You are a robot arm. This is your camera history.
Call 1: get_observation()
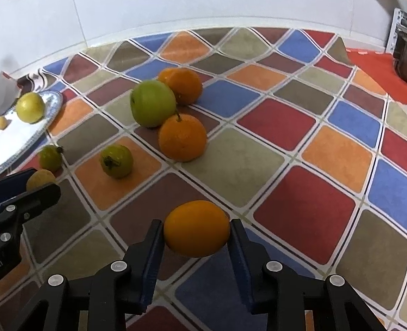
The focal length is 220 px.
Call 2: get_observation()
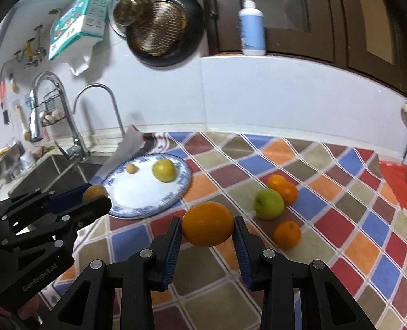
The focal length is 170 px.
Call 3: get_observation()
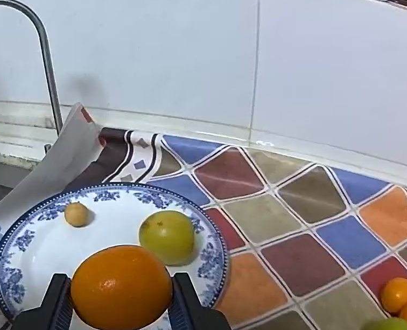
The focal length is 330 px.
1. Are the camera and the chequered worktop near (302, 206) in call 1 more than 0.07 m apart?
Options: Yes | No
Yes
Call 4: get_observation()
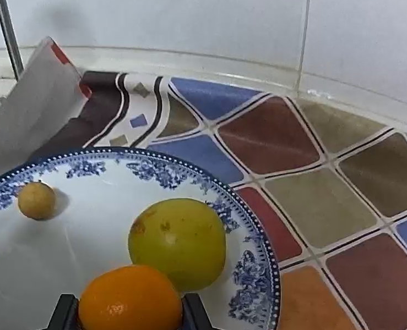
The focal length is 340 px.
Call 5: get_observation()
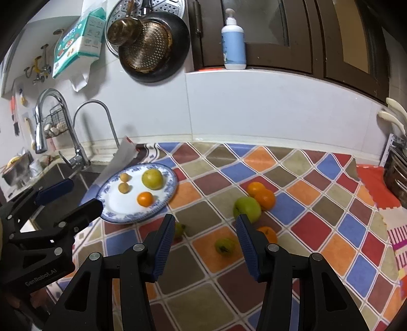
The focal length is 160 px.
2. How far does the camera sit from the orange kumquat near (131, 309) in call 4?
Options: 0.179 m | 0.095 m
0.095 m
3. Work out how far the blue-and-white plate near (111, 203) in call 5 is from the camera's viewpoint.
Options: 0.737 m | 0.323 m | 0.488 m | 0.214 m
0.323 m
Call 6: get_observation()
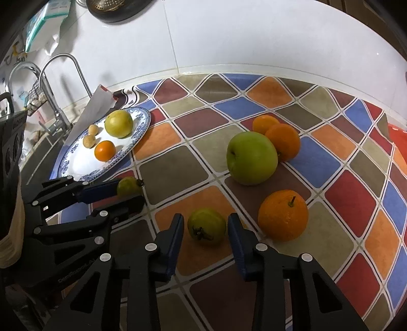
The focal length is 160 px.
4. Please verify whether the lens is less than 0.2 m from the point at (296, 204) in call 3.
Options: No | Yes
No
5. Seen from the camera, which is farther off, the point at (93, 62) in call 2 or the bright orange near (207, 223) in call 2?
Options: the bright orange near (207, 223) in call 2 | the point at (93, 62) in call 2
the point at (93, 62) in call 2
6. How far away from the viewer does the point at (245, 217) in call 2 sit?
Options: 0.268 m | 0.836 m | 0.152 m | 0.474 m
0.268 m
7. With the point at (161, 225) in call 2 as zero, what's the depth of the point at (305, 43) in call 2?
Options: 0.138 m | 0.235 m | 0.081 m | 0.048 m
0.048 m
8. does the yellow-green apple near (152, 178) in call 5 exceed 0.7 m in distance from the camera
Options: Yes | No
No
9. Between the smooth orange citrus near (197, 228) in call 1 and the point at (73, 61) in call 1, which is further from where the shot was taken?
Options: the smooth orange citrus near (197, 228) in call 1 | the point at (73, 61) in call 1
the point at (73, 61) in call 1
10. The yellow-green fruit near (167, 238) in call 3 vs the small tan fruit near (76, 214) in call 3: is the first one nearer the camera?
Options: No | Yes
Yes
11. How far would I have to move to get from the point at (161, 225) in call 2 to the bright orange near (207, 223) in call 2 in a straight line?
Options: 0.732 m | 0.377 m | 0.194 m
0.194 m
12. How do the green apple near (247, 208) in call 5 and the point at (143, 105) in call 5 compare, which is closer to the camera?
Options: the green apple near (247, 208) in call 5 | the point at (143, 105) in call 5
the green apple near (247, 208) in call 5
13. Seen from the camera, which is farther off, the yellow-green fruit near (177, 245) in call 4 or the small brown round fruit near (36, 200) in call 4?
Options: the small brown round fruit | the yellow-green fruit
the small brown round fruit
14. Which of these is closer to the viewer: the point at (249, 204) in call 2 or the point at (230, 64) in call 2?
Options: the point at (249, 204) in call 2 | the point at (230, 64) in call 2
the point at (249, 204) in call 2
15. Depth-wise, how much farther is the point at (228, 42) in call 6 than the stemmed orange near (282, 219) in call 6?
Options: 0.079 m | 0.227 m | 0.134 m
0.134 m
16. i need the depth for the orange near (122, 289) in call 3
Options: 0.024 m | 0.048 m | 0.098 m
0.098 m
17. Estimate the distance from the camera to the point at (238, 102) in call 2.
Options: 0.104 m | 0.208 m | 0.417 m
0.417 m
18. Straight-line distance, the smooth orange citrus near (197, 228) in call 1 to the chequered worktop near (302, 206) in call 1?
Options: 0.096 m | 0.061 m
0.096 m
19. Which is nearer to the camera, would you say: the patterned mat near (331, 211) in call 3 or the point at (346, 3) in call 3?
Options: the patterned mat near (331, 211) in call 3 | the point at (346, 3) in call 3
the point at (346, 3) in call 3
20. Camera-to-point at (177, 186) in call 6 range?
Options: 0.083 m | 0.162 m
0.162 m
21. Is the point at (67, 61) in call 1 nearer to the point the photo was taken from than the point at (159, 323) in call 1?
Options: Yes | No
No
